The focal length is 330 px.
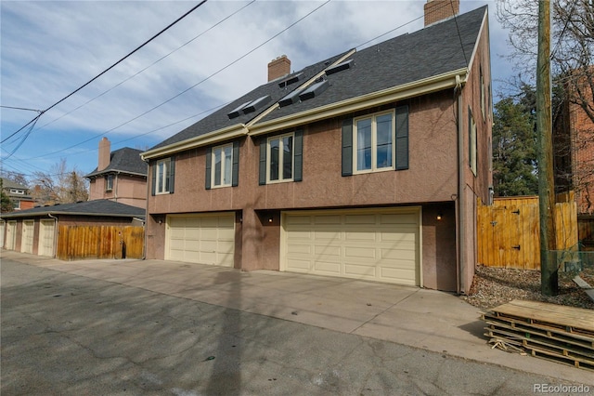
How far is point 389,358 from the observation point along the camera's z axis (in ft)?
13.6

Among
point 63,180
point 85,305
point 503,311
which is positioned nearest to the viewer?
point 503,311

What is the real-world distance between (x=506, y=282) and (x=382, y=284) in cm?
296

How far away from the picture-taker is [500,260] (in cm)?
961

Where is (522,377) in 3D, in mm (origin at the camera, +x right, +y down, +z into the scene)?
(2460, 1963, 3574)

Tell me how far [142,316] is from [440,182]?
702 cm

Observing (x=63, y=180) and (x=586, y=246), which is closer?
(x=586, y=246)

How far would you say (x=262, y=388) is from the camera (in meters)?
3.44

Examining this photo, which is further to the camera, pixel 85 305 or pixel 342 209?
pixel 342 209

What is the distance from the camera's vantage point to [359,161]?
9.20m

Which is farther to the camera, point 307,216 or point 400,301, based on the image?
point 307,216

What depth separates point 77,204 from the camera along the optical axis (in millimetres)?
19953

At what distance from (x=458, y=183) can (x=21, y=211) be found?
2741cm

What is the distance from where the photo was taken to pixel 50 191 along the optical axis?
44.0 metres

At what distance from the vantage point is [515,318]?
4359 mm

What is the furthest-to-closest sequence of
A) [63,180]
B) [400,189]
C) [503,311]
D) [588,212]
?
[63,180], [588,212], [400,189], [503,311]

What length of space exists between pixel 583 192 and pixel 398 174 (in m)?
13.2

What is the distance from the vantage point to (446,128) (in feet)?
25.6

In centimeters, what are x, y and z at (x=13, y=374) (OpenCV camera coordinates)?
(-325, 202, 375)

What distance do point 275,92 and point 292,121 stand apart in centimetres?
574

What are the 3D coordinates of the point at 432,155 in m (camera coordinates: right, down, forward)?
(3.30, -1.03, 7.95)

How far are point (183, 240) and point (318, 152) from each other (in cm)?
826

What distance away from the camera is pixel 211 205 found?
12930mm
